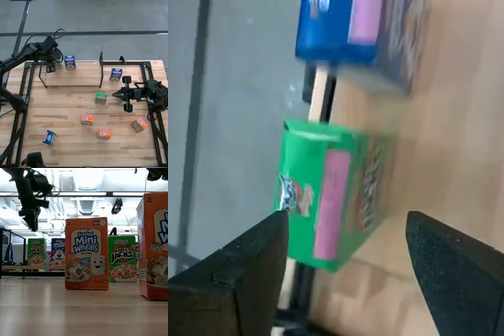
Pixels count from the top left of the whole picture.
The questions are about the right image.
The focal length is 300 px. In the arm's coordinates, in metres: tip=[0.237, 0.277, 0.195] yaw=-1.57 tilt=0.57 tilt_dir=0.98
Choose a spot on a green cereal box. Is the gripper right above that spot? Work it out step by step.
Green cereal box: pixel (332, 199)
Where the gripper would land: (423, 187)
Offset right in the picture ~ -0.021 m
Offset up in the picture ~ 0.003 m
Picture right, in the arm's axes = (cos(yaw), sin(yaw)) = (cos(-1.57), sin(-1.57)) = (0.001, -1.000)
Picture up, in the arm's axes = (-sin(yaw), cos(yaw)) = (1.000, 0.001)
Move = offset right * picture right + offset up * picture up = -0.021 * (0.001, -1.000) + 0.003 * (1.000, 0.001) = (0.003, 0.021) m
Goal = tip + move = (0.237, 0.277) + (0.003, 0.021) = (0.240, 0.298) m
Length of the move = sqrt(0.003**2 + 0.021**2) = 0.021 m
Lined up (within 0.02 m)? 0.021 >= 0.02, so no
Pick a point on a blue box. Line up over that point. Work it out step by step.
Blue box: pixel (360, 29)
Where the gripper would land: (423, 187)
Offset right in the picture ~ -0.005 m
Offset up in the picture ~ 0.079 m
Picture right, in the arm's axes = (cos(yaw), sin(yaw)) = (cos(-1.57), sin(-1.57)) = (0.001, -1.000)
Picture up, in the arm's axes = (-sin(yaw), cos(yaw)) = (1.000, 0.001)
Move = offset right * picture right + offset up * picture up = -0.005 * (0.001, -1.000) + 0.079 * (1.000, 0.001) = (0.079, 0.005) m
Goal = tip + move = (0.237, 0.277) + (0.079, 0.005) = (0.316, 0.282) m
Length of the move = sqrt(0.079**2 + 0.005**2) = 0.079 m
Lined up already (within 0.02 m)? 0.079 >= 0.02, so no
